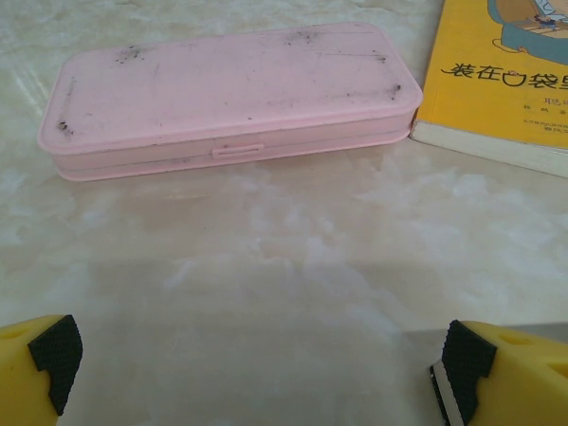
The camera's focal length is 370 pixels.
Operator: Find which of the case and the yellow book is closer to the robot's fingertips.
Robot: case
